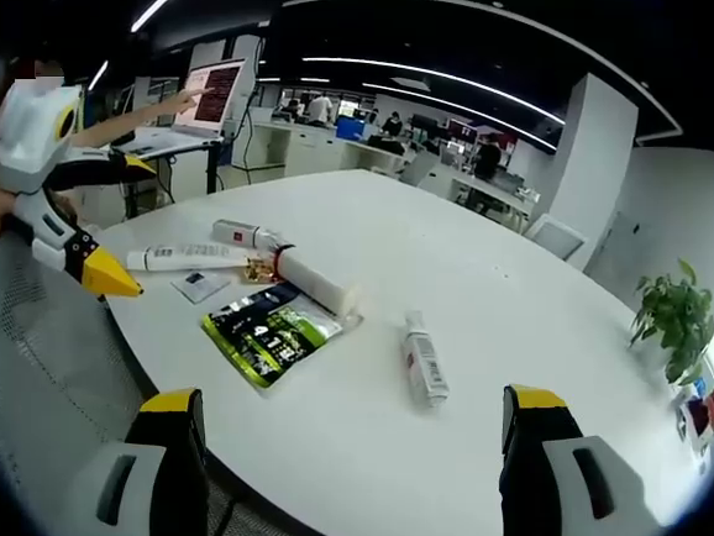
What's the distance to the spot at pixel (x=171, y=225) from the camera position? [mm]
408 millimeters
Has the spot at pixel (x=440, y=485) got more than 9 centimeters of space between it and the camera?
yes
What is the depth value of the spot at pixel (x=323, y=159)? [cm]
273.1 centimeters
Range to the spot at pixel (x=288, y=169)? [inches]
117.4 inches
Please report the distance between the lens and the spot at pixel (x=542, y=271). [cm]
68.5 centimeters
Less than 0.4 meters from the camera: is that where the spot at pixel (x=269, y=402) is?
yes
